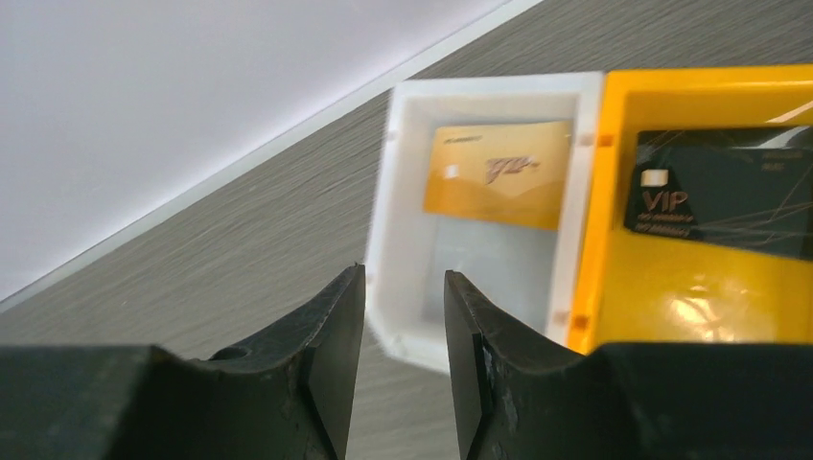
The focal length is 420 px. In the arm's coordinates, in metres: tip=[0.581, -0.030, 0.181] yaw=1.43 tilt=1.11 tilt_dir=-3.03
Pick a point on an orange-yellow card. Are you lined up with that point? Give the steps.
Orange-yellow card: pixel (499, 172)
Where the gripper would land if it went straight down: (509, 290)
Offset right in the image ~ 0.006 m (measured parallel to the ground, though from here the point appears left of the landing spot)
Offset up in the image ~ 0.074 m
Image right, in the arm's axes = (cos(yaw), sin(yaw)) = (cos(1.43), sin(1.43)) = (0.140, 0.990)
Image up, in the arm's axes = (-sin(yaw), cos(yaw)) = (-0.990, 0.140)
Move = offset right * image right + offset up * image up = 0.006 * (0.140, 0.990) + 0.074 * (-0.990, 0.140) = (-0.072, 0.016) m
Target = tip + move = (0.581, -0.030) + (-0.072, 0.016) = (0.509, -0.014) m
Length of the move = sqrt((-0.072)**2 + 0.016**2) = 0.074 m
Lined up (within 0.02 m)? 0.074 >= 0.02, so no
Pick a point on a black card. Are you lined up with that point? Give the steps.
Black card: pixel (719, 192)
Where the gripper would land if it went straight down: (509, 290)
Offset right in the image ~ 0.120 m
Offset up in the image ~ 0.049 m
Image right, in the arm's axes = (cos(yaw), sin(yaw)) = (cos(1.43), sin(1.43)) = (0.140, 0.990)
Image up, in the arm's axes = (-sin(yaw), cos(yaw)) = (-0.990, 0.140)
Move = offset right * image right + offset up * image up = 0.120 * (0.140, 0.990) + 0.049 * (-0.990, 0.140) = (-0.032, 0.126) m
Target = tip + move = (0.581, -0.030) + (-0.032, 0.126) = (0.549, 0.096) m
Length of the move = sqrt((-0.032)**2 + 0.126**2) = 0.130 m
Lined up (within 0.02 m)? 0.130 >= 0.02, so no
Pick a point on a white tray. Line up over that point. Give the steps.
White tray: pixel (403, 144)
Where the gripper would land if it went straight down: (509, 290)
Offset right in the image ~ -0.045 m
Offset up in the image ~ 0.089 m
Image right, in the arm's axes = (cos(yaw), sin(yaw)) = (cos(1.43), sin(1.43)) = (0.140, 0.990)
Image up, in the arm's axes = (-sin(yaw), cos(yaw)) = (-0.990, 0.140)
Move = offset right * image right + offset up * image up = -0.045 * (0.140, 0.990) + 0.089 * (-0.990, 0.140) = (-0.094, -0.032) m
Target = tip + move = (0.581, -0.030) + (-0.094, -0.032) = (0.487, -0.062) m
Length of the move = sqrt((-0.094)**2 + (-0.032)**2) = 0.099 m
Lined up before moving (within 0.02 m)? 0.099 >= 0.02, so no
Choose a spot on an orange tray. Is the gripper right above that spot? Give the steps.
Orange tray: pixel (671, 287)
Where the gripper would land if it went straight down: (509, 290)
Offset right in the image ~ 0.097 m
Offset up in the image ~ 0.001 m
Image right, in the arm's axes = (cos(yaw), sin(yaw)) = (cos(1.43), sin(1.43)) = (0.140, 0.990)
Image up, in the arm's axes = (-sin(yaw), cos(yaw)) = (-0.990, 0.140)
Move = offset right * image right + offset up * image up = 0.097 * (0.140, 0.990) + 0.001 * (-0.990, 0.140) = (0.013, 0.096) m
Target = tip + move = (0.581, -0.030) + (0.013, 0.096) = (0.594, 0.066) m
Length of the move = sqrt(0.013**2 + 0.096**2) = 0.097 m
Lined up (within 0.02 m)? 0.097 >= 0.02, so no
